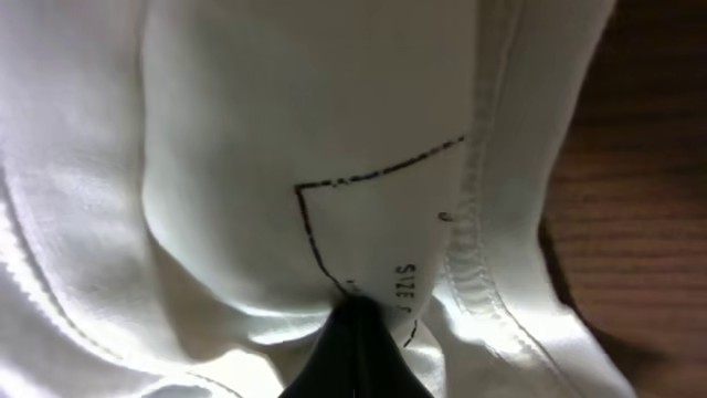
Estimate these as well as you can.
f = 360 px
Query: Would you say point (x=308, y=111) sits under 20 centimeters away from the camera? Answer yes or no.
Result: yes
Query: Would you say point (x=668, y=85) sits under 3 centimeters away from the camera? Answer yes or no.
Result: no
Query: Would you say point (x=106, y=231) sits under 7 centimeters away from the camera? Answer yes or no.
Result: no
